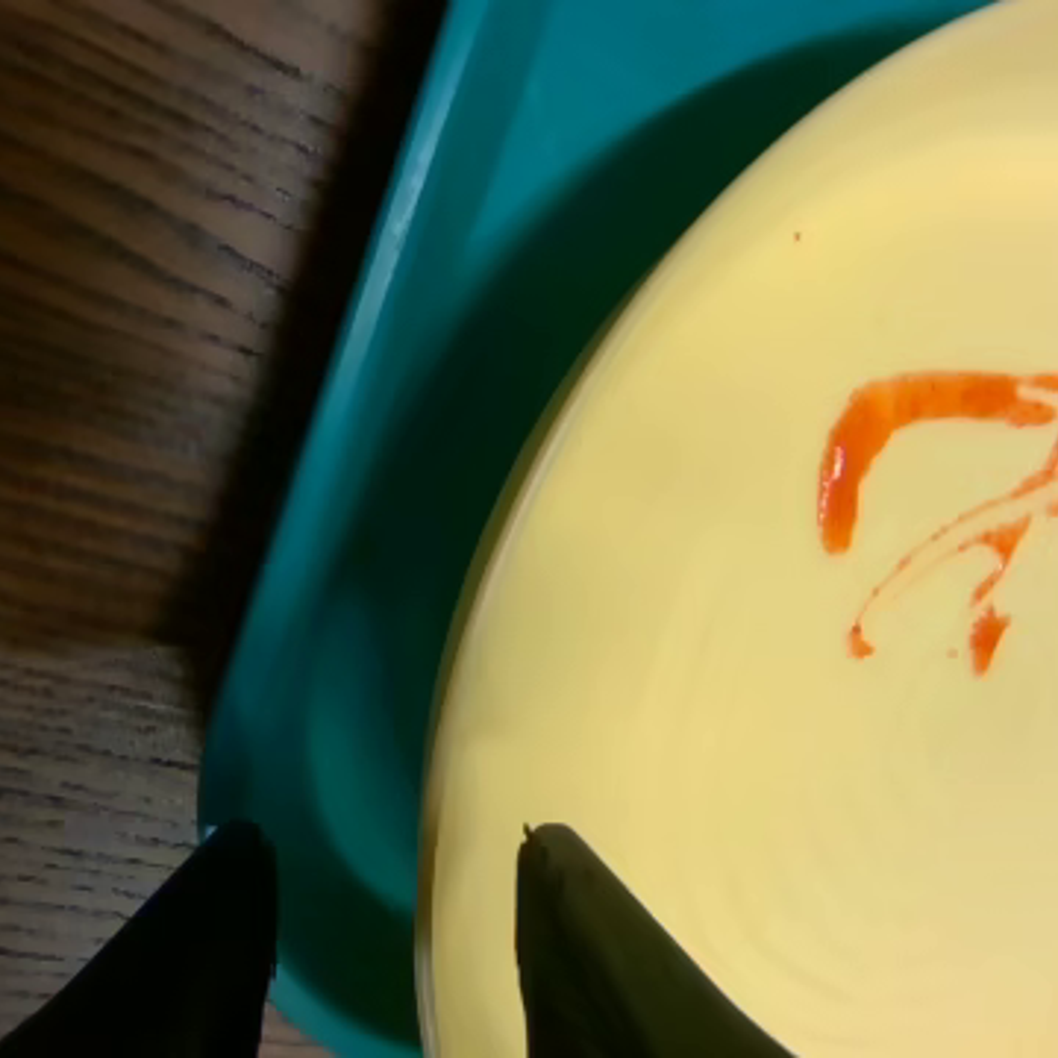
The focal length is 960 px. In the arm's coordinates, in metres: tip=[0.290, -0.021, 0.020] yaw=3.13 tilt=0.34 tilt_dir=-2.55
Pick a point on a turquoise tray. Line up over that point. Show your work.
Turquoise tray: pixel (606, 104)
Where the gripper would land: (330, 747)
Offset right in the image: about 0.032 m
Offset up in the image: about 0.076 m
Image right, in the arm's axes = (cos(yaw), sin(yaw)) = (cos(3.13), sin(3.13)) = (-1.000, 0.012)
Image up, in the arm's axes = (-sin(yaw), cos(yaw)) = (-0.012, -1.000)
Move = offset right * image right + offset up * image up = 0.032 * (-1.000, 0.012) + 0.076 * (-0.012, -1.000) = (-0.033, -0.076) m
Target = tip + move = (0.290, -0.021) + (-0.033, -0.076) = (0.257, -0.097) m
Distance to move = sqrt((-0.033)^2 + (-0.076)^2) = 0.083 m
Already lined up (within 0.02 m)? 0.083 >= 0.02, so no
